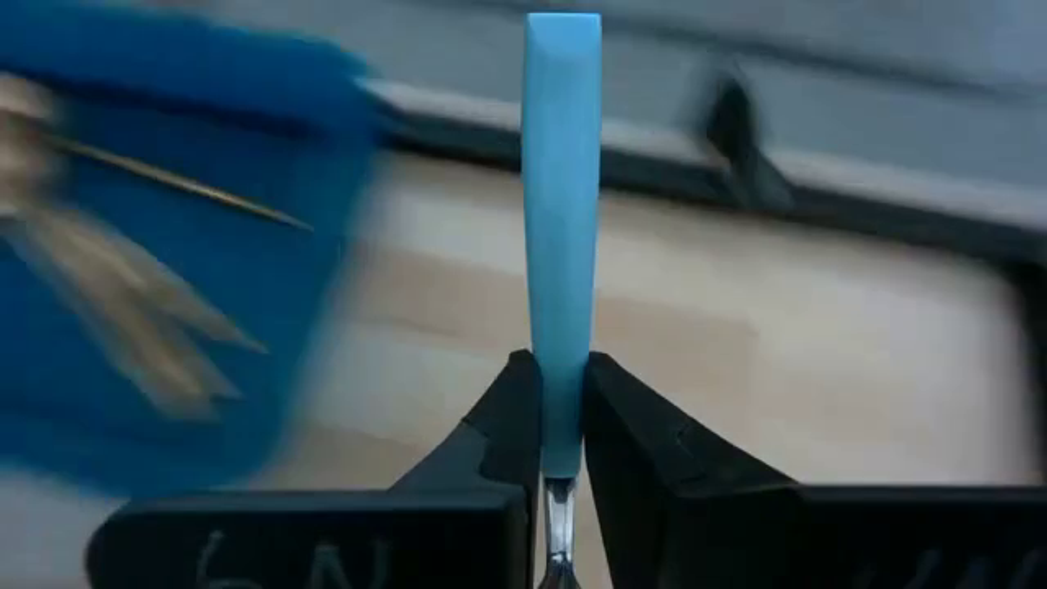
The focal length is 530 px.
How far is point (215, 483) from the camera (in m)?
0.215
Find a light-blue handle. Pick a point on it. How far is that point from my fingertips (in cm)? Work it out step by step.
Where the fingertips would meet: pixel (571, 379), depth ≈ 10.9 cm
Light-blue handle: pixel (561, 67), depth ≈ 8.6 cm
Ahead = object depth − fingertip depth = 8.6 − 10.9 = -2.3 cm
Right of the fingertips ≈ -0.4 cm
Down from the fingertips ≈ -5.5 cm
Total distance = √(ahead² + right² + down²) = √((-2.3)² + (-0.4)² + (-5.5)²) = 6.0 cm
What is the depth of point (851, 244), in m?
0.254
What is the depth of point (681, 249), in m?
0.257
